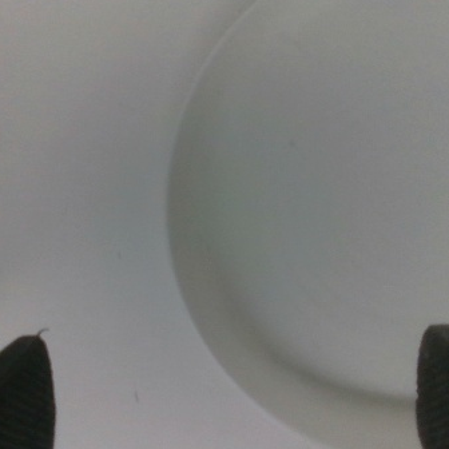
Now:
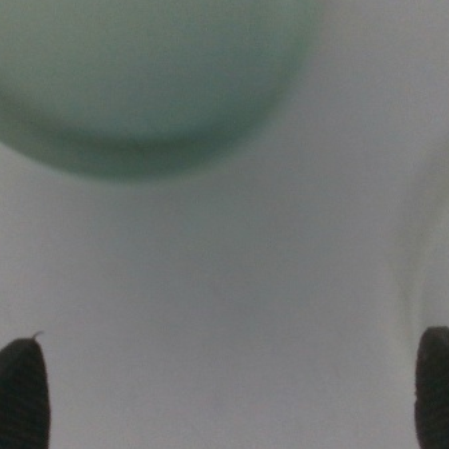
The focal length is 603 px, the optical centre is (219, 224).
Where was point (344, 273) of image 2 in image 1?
out of view
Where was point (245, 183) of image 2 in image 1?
out of view
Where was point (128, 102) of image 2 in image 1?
out of view
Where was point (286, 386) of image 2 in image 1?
out of view
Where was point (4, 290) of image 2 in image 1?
out of view
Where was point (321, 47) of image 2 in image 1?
out of view
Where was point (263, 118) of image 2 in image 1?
out of view
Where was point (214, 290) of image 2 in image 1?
out of view
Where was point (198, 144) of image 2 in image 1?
out of view
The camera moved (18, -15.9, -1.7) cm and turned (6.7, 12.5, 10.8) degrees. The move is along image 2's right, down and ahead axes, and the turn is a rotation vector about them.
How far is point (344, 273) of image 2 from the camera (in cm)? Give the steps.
Match in image 1: out of view, so can't triangulate
Depth ≈ 30.4 cm
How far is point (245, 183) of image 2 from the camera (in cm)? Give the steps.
Match in image 1: out of view, so can't triangulate
Depth ≈ 29.5 cm
